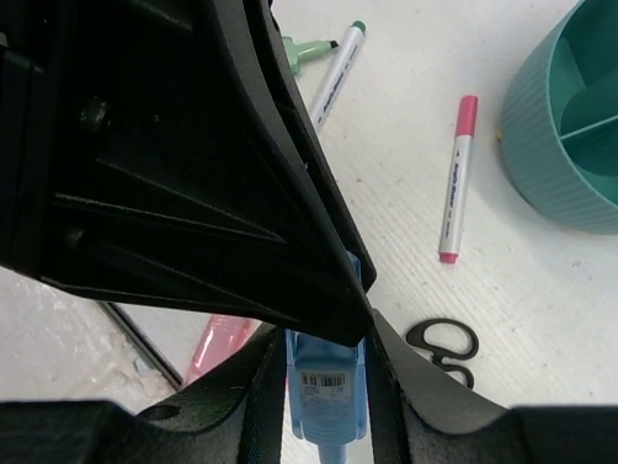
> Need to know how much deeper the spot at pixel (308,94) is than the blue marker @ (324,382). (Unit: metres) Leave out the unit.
0.221
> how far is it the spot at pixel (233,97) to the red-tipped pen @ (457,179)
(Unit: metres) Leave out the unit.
0.286
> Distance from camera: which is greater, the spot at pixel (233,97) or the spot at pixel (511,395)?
spot at pixel (511,395)
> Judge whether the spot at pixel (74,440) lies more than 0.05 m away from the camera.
No
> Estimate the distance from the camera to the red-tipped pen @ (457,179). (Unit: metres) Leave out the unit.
0.343
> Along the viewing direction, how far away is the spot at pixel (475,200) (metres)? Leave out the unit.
0.349
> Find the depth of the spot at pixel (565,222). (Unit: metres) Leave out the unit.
0.313
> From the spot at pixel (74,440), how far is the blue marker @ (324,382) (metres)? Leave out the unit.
0.109
